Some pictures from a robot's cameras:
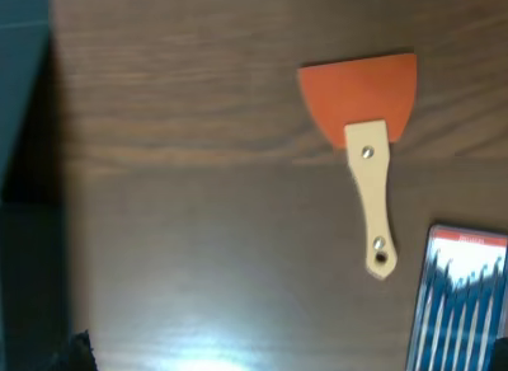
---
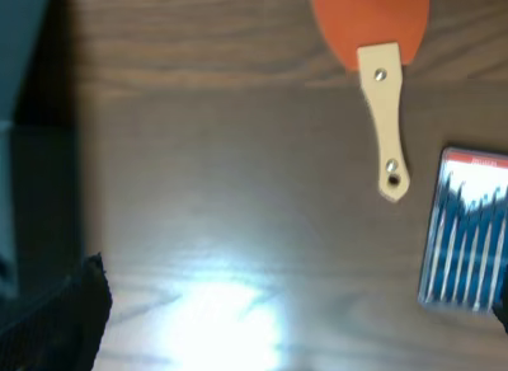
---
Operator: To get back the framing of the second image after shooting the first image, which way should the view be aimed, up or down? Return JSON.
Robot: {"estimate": "down"}
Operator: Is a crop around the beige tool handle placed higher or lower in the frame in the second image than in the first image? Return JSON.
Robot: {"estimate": "higher"}
